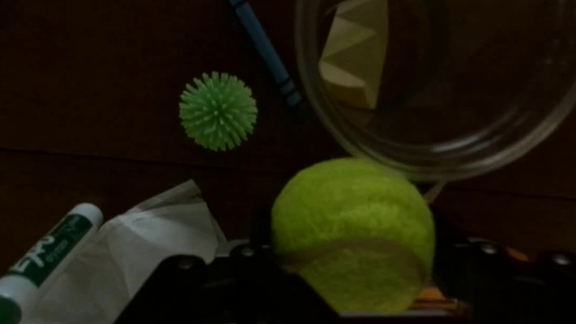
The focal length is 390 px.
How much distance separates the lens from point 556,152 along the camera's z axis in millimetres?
261

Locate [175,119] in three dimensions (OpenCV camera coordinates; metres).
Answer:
(-0.063, -0.024, 0.217)

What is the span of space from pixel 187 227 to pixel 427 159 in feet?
0.490

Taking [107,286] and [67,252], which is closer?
[67,252]

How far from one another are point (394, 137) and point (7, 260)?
9.07 inches

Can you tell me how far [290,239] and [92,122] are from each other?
14.0 centimetres

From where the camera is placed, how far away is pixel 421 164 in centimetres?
13.1

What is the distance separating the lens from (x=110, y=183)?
222mm

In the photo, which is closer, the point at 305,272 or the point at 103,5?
the point at 305,272

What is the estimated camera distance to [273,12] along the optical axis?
0.689 feet

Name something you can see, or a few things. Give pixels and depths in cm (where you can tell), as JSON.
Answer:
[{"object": "marker", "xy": [29, 272], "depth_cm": 15.0}, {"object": "clear cup", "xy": [431, 163]}, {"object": "green ball", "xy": [354, 235], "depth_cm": 13.1}]

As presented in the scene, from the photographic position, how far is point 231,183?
9.16 inches

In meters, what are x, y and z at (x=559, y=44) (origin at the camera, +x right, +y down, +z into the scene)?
(0.091, -0.039, 0.135)

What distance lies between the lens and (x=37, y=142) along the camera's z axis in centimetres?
20.9

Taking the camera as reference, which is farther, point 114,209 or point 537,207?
point 537,207

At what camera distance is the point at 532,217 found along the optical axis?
27.1cm

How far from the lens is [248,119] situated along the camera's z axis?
0.201 metres

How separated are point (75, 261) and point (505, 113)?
0.769 ft
